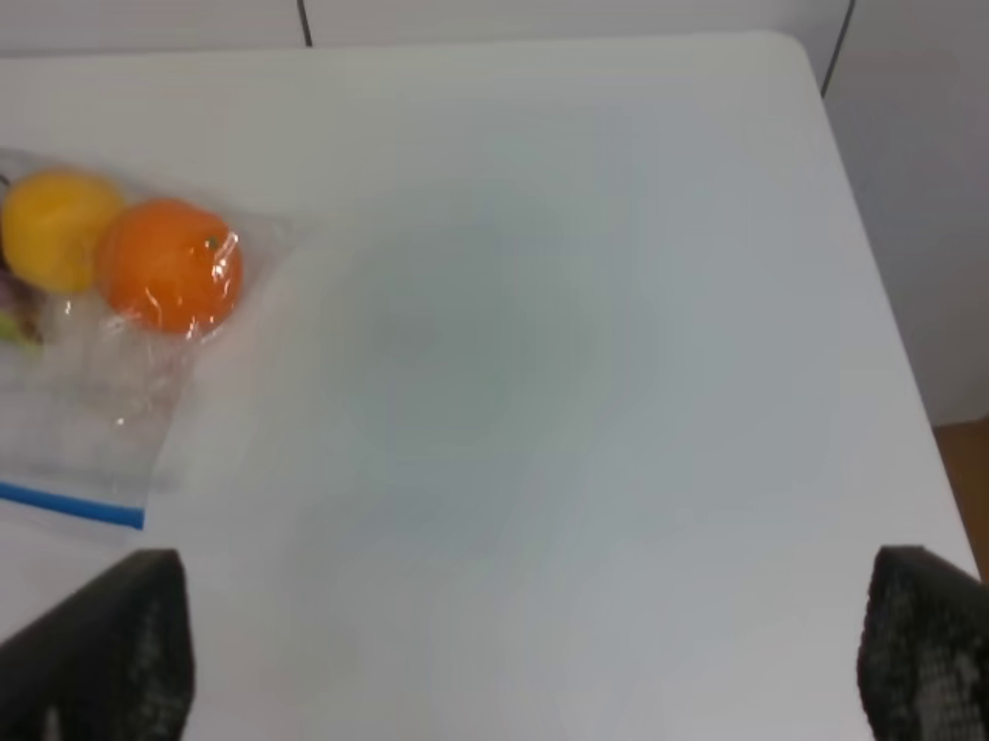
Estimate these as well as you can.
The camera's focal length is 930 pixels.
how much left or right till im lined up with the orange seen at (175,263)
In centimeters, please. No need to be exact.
About 17 cm left.
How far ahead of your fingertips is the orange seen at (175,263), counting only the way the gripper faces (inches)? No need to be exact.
15 in along the approach axis.
